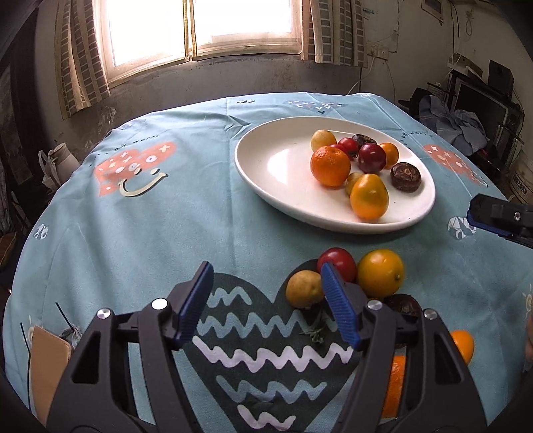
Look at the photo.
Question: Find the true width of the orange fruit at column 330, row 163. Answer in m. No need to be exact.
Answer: 0.04 metres

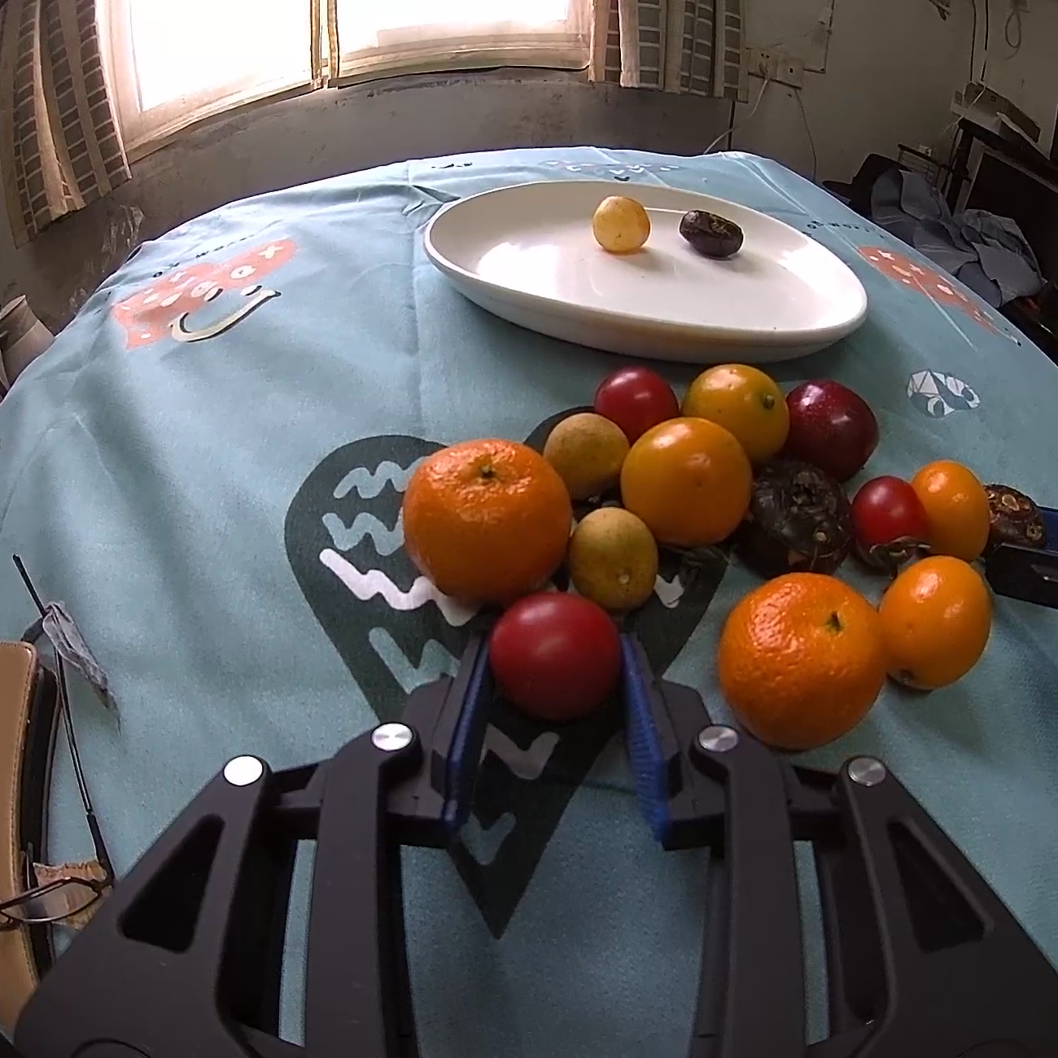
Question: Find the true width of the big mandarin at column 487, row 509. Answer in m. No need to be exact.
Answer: 0.04 metres

